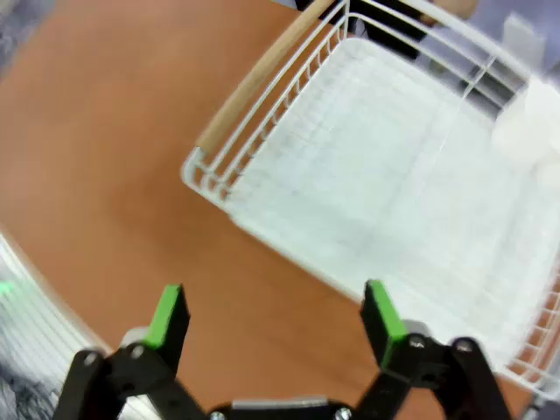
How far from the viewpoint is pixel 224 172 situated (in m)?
0.407

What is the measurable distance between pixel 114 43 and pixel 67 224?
33.7cm

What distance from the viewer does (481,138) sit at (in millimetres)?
371

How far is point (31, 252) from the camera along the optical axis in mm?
427

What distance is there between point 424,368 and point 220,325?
323 mm

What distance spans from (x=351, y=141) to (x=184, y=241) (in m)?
0.251

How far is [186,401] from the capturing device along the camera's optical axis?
78 mm

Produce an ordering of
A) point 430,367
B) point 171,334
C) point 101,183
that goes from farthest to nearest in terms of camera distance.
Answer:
1. point 101,183
2. point 171,334
3. point 430,367

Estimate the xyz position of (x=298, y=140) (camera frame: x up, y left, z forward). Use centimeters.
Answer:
(9.7, -2.3, 39.8)

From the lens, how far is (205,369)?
36.9 cm

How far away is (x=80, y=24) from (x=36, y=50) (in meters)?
0.143

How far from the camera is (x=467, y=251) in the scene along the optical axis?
350mm

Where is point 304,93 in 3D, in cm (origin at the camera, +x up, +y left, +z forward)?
(16.7, -3.2, 40.9)

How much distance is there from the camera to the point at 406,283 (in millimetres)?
355

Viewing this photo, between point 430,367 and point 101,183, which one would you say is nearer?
point 430,367

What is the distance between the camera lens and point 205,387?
36.6 cm

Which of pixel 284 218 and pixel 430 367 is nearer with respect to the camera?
pixel 430 367
